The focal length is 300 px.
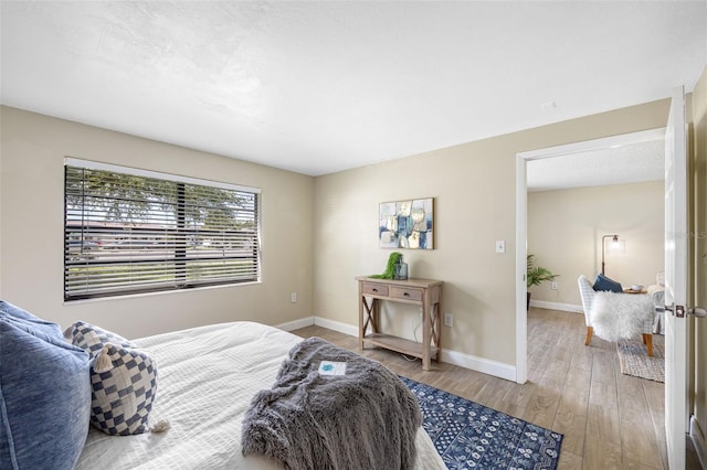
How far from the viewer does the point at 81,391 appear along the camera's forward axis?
88cm

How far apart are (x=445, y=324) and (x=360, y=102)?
92.7 inches

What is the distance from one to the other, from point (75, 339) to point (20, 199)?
1.95 m

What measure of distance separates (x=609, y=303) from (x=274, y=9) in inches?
167

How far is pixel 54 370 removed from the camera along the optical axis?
79 cm

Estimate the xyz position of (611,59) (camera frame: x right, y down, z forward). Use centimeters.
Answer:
(145, -99, 167)

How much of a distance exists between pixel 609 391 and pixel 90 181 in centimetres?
485

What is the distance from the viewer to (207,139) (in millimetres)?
2951

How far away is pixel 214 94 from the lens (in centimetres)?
206

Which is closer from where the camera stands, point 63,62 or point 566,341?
point 63,62

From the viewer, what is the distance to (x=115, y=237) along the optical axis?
9.07ft

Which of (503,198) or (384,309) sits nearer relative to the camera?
(503,198)

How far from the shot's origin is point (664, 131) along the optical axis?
6.86 feet

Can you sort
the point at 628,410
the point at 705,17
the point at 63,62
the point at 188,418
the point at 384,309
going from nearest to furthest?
the point at 188,418
the point at 705,17
the point at 63,62
the point at 628,410
the point at 384,309

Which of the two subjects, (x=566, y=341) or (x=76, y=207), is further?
(x=566, y=341)

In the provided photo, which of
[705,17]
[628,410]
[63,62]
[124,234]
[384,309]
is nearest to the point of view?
[705,17]

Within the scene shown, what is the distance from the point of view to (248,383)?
137 cm

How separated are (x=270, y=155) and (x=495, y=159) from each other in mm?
2426

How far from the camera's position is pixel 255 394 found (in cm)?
122

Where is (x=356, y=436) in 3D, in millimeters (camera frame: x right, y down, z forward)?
(10, 751, 1102)

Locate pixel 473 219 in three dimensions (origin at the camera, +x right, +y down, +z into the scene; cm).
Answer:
(121, -16, 298)

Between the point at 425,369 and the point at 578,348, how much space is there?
206 centimetres

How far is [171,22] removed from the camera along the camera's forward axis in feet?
4.60
